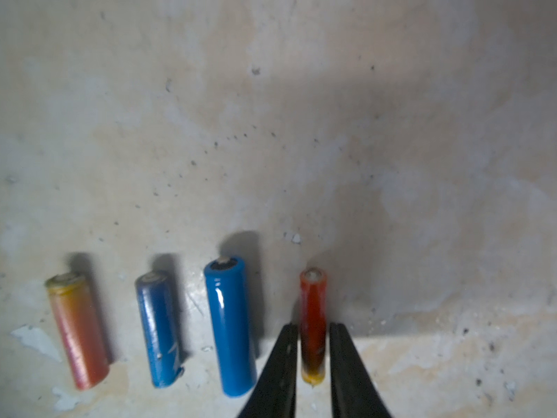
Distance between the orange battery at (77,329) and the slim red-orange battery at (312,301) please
About 8.6 centimeters apart.
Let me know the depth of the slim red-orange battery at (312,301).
Looks like 8.5 centimeters.
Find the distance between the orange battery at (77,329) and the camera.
Roughly 9.3 centimeters from the viewpoint.
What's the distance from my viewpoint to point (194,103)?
Maybe 8.0 centimeters.
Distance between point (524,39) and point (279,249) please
10.7 centimeters or so.
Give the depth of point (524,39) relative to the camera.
Roughly 6.8 centimeters.
